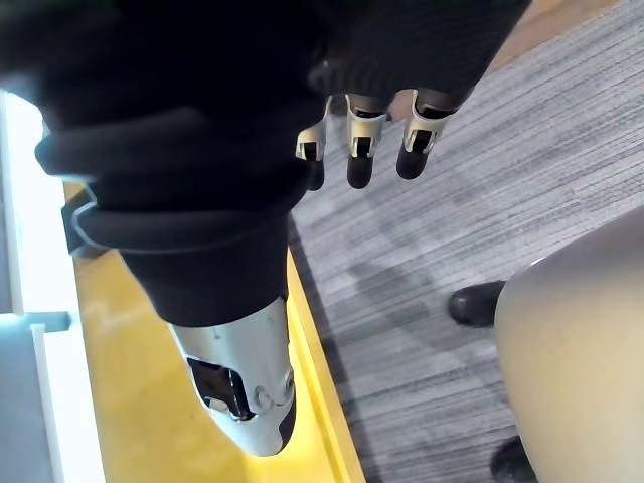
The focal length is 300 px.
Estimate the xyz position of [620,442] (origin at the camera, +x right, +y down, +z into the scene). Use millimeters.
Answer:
(86, 54, 83)

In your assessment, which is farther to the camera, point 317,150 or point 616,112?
point 616,112

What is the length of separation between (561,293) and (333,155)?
62.6cm

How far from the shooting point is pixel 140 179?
53 millimetres

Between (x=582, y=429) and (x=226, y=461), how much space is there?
18.98 inches

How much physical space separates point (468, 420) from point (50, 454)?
0.999 meters

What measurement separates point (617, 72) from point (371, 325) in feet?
2.084

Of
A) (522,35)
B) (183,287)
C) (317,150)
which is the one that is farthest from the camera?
(522,35)

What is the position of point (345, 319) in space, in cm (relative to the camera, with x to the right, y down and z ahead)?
(6.5, 14.0, 63.3)

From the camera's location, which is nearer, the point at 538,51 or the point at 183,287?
the point at 183,287

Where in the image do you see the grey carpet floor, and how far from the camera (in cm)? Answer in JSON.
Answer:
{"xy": [453, 232], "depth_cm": 58.6}

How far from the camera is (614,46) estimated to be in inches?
21.18

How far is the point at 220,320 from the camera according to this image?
2.93 inches

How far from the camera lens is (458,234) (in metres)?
0.582

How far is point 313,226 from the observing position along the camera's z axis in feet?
2.282

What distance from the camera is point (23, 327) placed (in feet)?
2.727

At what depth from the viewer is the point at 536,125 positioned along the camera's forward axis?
56.5 centimetres

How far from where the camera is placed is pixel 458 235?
58.2 centimetres
